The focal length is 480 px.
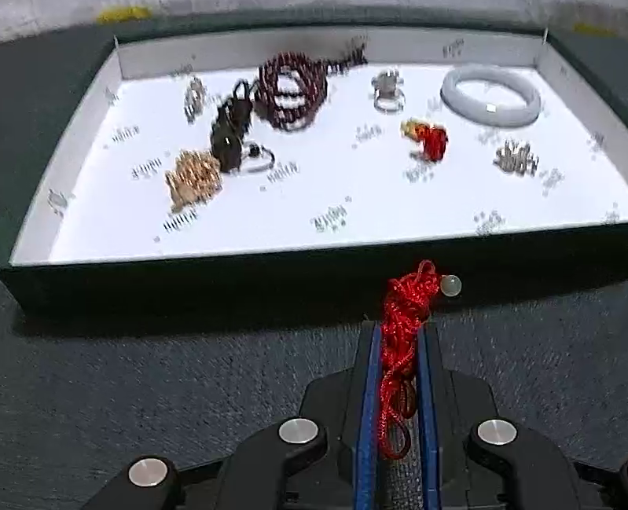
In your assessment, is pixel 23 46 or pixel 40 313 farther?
pixel 23 46

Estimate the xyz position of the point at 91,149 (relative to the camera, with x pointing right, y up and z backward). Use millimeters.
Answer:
(-135, 59, -265)

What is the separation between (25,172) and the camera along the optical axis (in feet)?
0.841

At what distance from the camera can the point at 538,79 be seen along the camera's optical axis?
0.318 metres

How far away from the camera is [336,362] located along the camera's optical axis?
178 mm

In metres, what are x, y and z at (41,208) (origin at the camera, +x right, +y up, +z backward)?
(-0.133, 0.019, -0.206)

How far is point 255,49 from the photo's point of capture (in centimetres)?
31.2

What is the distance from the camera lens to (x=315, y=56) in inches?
12.52

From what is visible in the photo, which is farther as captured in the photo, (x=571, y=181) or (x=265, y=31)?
(x=265, y=31)

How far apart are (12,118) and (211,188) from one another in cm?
20.2

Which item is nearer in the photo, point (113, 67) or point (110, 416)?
point (110, 416)

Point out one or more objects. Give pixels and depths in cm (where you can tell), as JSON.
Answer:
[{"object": "dark red bead bracelet", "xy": [289, 89]}, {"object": "white bangle", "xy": [489, 94]}, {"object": "green tray", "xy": [320, 272], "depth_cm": 17.6}, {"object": "red knotted cord", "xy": [402, 308]}, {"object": "red charm", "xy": [431, 136], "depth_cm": 24.7}]

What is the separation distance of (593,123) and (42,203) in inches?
12.75

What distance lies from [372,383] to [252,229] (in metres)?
0.142

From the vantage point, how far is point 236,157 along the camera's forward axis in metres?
0.249

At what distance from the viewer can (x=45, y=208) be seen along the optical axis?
0.211 meters

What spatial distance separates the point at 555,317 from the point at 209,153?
18.6 cm

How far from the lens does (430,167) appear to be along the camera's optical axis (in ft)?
0.817
